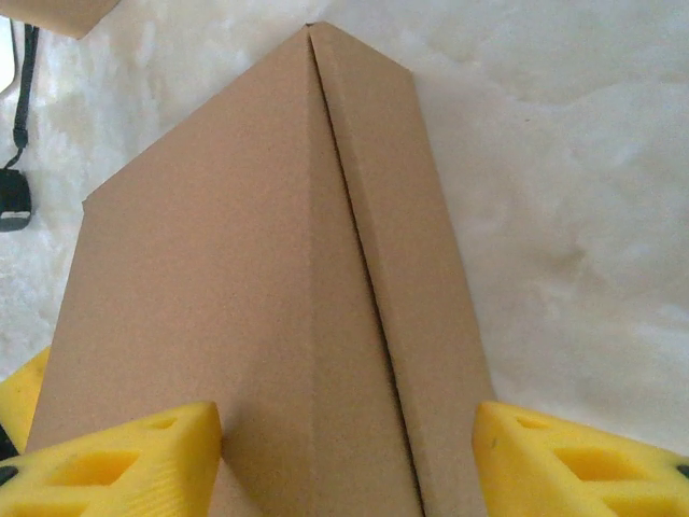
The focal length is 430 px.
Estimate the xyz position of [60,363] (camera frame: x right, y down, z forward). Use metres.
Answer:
(-0.112, 0.040, 0.165)

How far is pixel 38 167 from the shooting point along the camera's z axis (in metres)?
0.353

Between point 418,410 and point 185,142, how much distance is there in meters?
0.108

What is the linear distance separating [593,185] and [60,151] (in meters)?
0.359

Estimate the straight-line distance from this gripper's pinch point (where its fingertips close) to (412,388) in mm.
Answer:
17

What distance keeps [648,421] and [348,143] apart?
0.113 metres

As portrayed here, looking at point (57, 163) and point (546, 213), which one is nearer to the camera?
point (546, 213)

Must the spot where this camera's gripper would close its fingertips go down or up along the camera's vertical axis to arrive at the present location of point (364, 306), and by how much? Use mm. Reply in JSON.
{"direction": "up", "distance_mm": 25}

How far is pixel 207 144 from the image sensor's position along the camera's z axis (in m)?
0.127

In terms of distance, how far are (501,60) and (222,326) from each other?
113 millimetres

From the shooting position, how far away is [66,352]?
0.540 feet

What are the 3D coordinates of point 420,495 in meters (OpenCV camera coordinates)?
(0.017, 0.053, 0.095)

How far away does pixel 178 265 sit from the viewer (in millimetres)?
123

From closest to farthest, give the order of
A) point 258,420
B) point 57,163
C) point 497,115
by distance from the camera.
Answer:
1. point 258,420
2. point 497,115
3. point 57,163

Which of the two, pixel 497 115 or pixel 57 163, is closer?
pixel 497 115

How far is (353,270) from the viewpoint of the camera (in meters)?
0.097

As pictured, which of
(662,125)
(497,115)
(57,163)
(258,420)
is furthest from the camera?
(57,163)

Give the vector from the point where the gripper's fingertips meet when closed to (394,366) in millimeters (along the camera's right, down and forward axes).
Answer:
(11, -11, 5)

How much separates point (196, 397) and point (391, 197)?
2.77 inches

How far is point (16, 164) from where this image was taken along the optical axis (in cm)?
38.0

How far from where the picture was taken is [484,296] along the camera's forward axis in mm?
142

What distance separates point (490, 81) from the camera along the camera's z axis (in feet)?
0.434

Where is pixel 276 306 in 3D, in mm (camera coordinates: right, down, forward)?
(-15, 9, 92)

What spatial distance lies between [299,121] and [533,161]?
2.87 inches

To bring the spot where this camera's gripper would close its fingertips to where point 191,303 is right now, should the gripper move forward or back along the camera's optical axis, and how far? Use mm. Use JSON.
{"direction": "forward", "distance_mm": 20}

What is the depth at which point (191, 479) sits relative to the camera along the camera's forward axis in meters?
0.077

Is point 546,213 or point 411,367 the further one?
point 546,213
